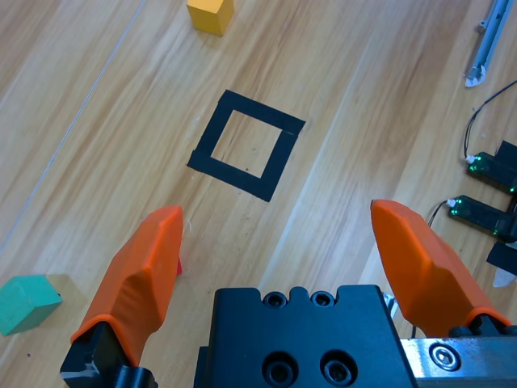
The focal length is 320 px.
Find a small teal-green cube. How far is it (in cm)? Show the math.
Pixel: (28, 301)
Endpoints: (31, 275), (31, 328)
Size in the image = 328 − 275 = 53 px
Real size ≈ 5.5 cm
Depth = focal length × real size ÷ size in the image = 320 × 5.5 ÷ 53 = 33.2 cm
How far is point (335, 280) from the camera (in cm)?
32.8
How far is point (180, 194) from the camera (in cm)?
35.7
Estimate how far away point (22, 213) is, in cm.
36.7
